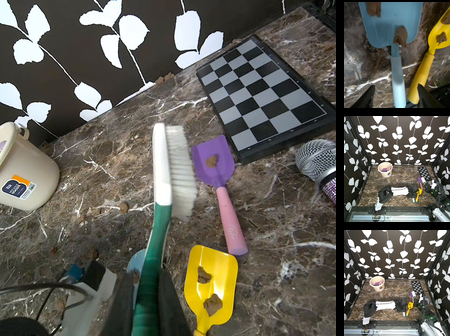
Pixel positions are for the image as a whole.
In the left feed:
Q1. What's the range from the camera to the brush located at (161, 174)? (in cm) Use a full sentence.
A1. Measured from the camera, the brush located at (161, 174) is 13.0cm away.

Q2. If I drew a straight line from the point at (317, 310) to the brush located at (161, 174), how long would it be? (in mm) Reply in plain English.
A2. Straight-line distance, the point at (317, 310) to the brush located at (161, 174): 253mm.

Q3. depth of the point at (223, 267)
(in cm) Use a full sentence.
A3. The camera sees the point at (223, 267) at a depth of 27.6cm.

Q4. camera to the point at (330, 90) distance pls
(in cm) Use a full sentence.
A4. The point at (330, 90) is at a depth of 36.6cm.

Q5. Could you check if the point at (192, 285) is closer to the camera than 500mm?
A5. yep

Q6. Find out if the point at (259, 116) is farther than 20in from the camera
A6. nope

